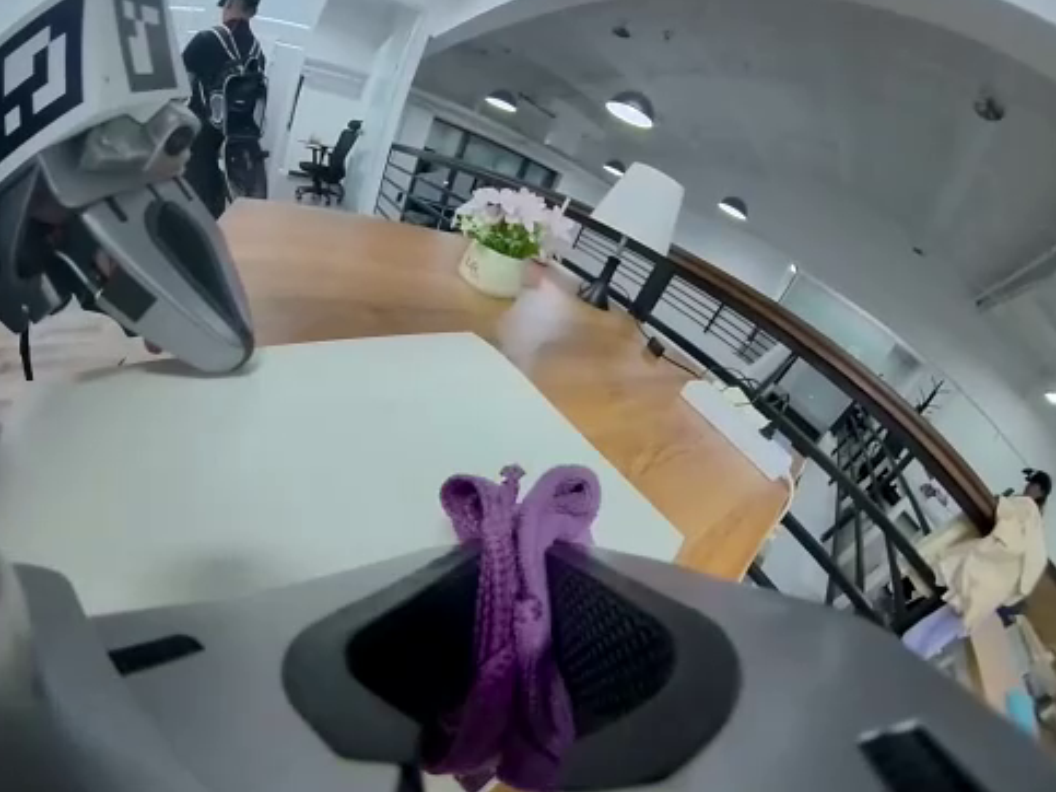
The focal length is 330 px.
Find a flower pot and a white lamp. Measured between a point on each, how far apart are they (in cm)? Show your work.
Flower pot: at (490, 272), depth ≈ 57.3 cm
White lamp: at (639, 206), depth ≈ 69.7 cm
Difference across the image ≈ 40.3 cm
Depth difference = 69.7 - 57.3 = 12.4 cm
Total distance = sqrt(difference across the image^2 + depth difference^2) = sqrt(40.3^2 + 12.4^2) = 42.2 cm
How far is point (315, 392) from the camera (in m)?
0.170
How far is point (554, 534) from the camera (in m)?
0.108
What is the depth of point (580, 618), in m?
0.086
